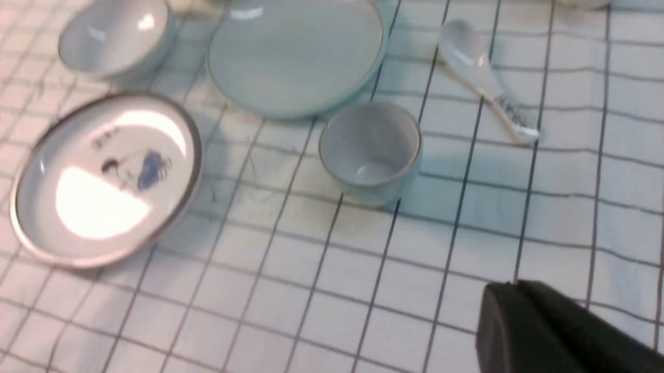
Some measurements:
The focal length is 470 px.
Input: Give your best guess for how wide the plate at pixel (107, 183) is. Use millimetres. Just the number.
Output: 186
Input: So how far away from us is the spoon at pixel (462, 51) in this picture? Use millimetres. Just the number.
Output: 427
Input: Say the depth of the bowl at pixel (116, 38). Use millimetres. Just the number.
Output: 542
